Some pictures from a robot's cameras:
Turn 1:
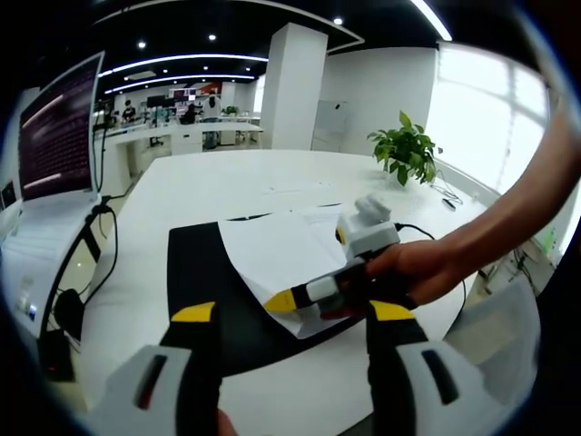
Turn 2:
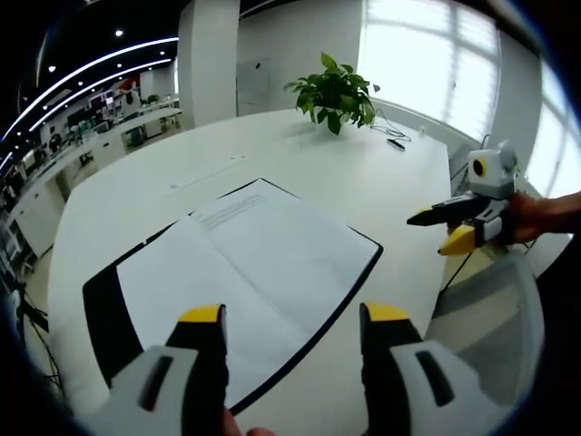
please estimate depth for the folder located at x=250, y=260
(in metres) about 0.268 meters
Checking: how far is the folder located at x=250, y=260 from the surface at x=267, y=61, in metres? about 3.303 meters
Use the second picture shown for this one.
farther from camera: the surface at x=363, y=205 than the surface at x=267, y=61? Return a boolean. false
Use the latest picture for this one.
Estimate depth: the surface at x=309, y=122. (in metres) about 0.983 meters
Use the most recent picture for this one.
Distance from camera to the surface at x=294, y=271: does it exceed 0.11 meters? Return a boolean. true
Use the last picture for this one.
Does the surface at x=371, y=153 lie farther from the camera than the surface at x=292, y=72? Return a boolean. false
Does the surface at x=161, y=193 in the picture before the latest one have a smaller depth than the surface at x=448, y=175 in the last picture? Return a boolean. true
